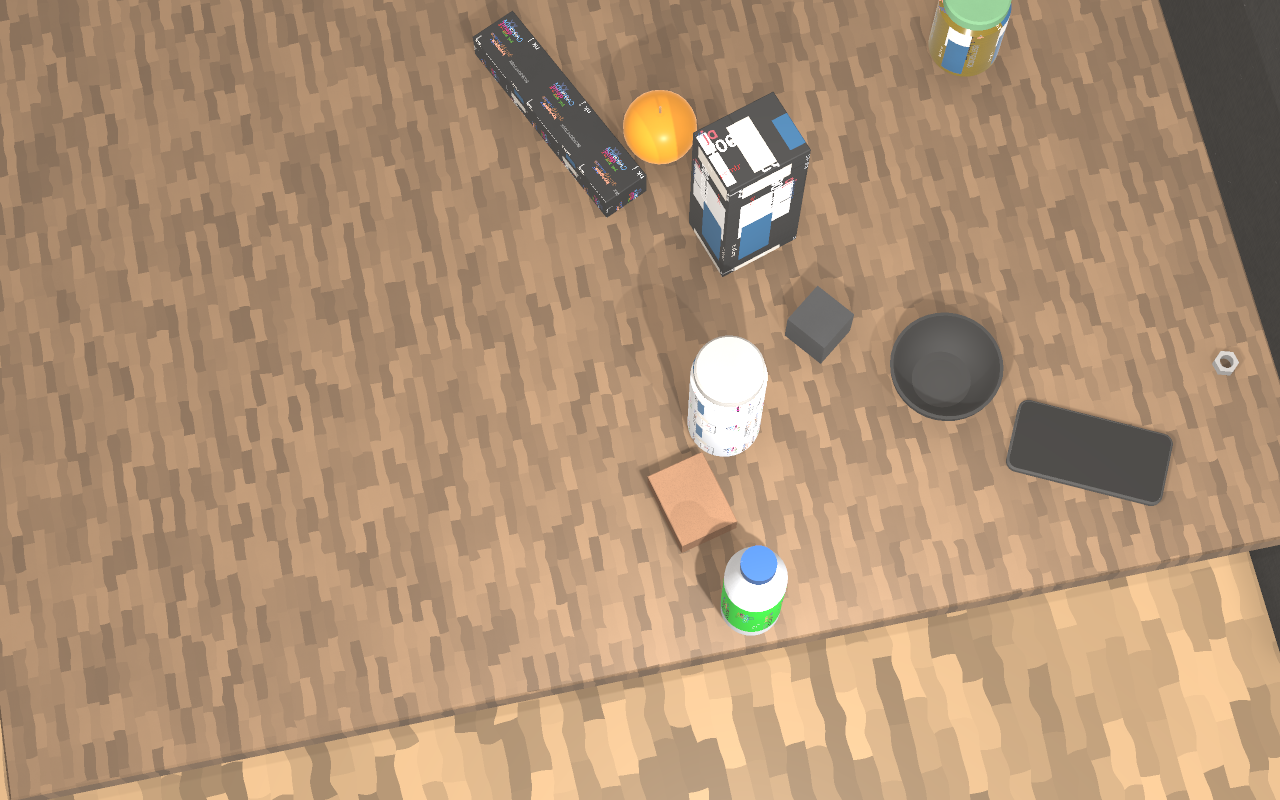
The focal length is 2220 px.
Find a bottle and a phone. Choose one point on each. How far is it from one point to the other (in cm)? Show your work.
Bottle: pixel (753, 590), depth ≈ 182.3 cm
Phone: pixel (1089, 452), depth ≈ 198.5 cm
Gap across the image ≈ 32.8 cm
Depth gap = 198.5 - 182.3 = 16.2 cm
Straight-line distance = √(gap across the image² + depth gap²) = √(32.8² + 16.2²) = 36.6 cm
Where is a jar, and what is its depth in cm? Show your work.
Location: (726, 395)
Edge pixels: (689, 390), (763, 402)
Apparent size = √((763 - 689)² + (402 - 390)²) = 75 px
Real size ≈ 6.3 cm
Depth = focal length × real size / apparent size = 2220 × 6.3 / 75 = 186.5 cm
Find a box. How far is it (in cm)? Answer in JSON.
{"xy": [747, 183], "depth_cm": 186.6}
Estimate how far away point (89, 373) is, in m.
2.02
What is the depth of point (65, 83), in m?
2.11
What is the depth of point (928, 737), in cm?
252.4
